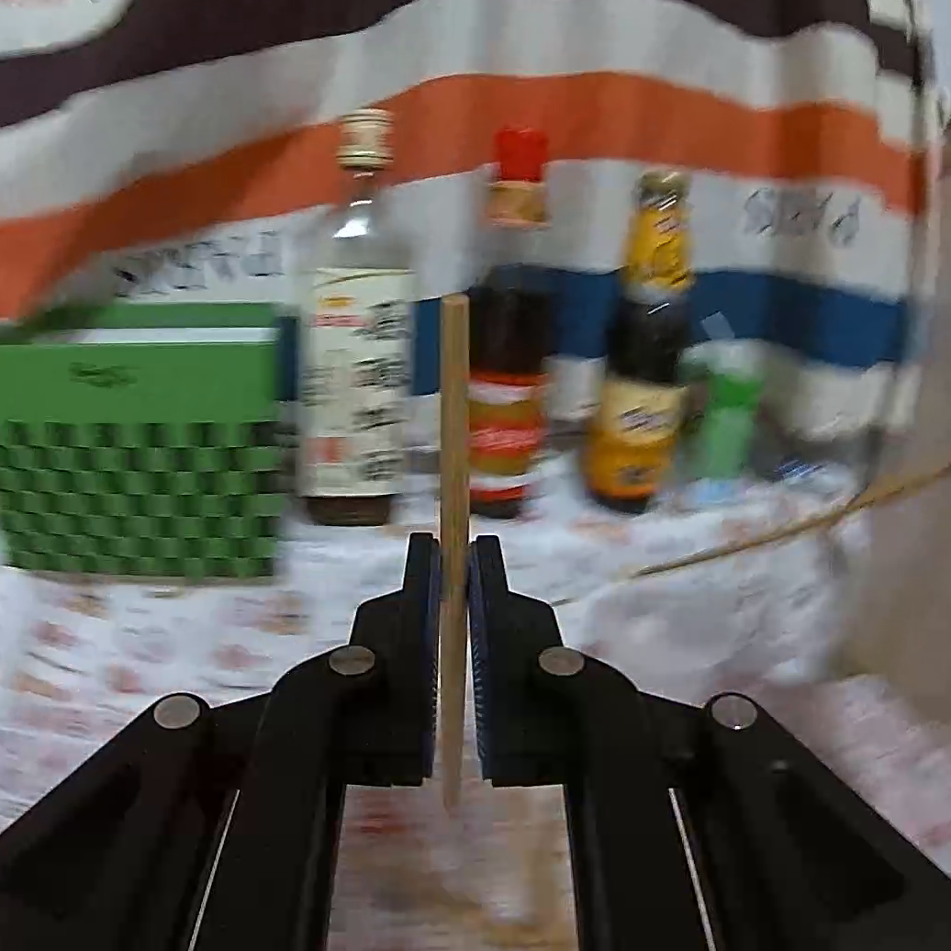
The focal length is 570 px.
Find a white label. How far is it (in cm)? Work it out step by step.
Position in the image: (359, 324)
Endpoints: (352, 496), (357, 269)
Size in pixels = sqrt((357 - 352)^2 + (496 - 269)^2) = 227 px
True size: about 13.9 cm
Depth = focal length * true size / size in pixels = 570 * 13.9 / 227 = 34.9 cm
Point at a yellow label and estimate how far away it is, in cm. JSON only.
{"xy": [655, 262], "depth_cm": 35.3}
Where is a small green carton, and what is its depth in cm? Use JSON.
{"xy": [125, 448], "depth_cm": 25.0}
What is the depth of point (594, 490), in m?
0.41
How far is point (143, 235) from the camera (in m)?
0.33
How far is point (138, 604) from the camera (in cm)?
29.8
